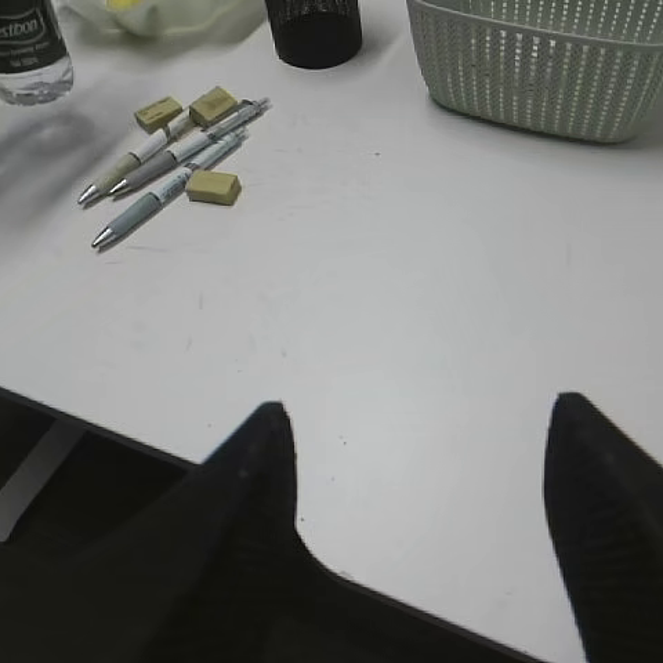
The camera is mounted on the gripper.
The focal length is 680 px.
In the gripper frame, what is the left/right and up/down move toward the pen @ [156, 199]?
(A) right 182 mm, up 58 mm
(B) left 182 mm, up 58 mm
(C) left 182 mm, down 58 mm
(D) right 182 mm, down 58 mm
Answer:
(C)
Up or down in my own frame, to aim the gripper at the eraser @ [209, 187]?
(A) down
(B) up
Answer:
(A)
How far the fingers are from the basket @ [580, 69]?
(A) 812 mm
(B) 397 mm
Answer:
(B)
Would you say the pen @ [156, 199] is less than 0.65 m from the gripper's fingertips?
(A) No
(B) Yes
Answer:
(B)
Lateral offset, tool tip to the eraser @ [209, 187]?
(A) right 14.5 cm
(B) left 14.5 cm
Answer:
(B)
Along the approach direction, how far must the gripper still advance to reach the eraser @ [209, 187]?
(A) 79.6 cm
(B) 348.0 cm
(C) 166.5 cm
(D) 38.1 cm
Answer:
(D)
